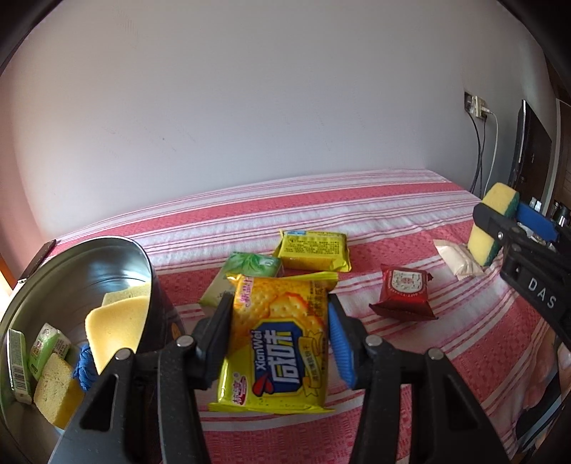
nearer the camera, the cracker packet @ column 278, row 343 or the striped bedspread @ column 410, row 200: the cracker packet
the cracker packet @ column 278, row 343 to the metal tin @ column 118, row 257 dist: 208mm
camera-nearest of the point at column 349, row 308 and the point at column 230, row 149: the point at column 349, row 308
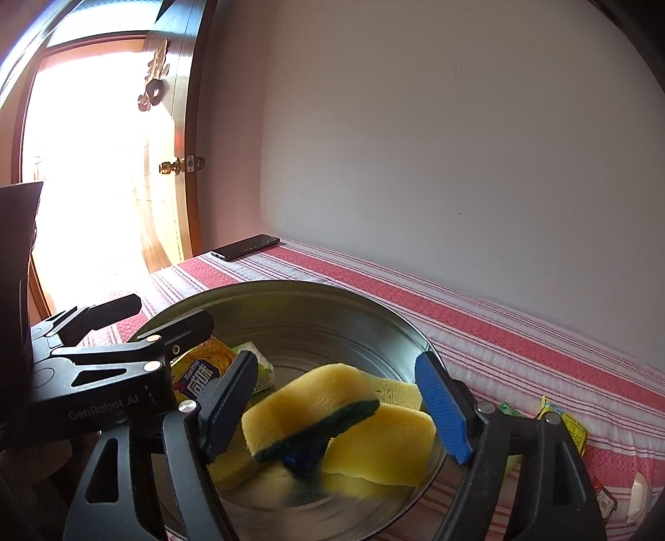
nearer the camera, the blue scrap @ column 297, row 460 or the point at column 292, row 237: the blue scrap @ column 297, row 460
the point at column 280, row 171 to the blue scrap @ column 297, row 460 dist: 616mm
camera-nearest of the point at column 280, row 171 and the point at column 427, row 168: the point at column 427, row 168
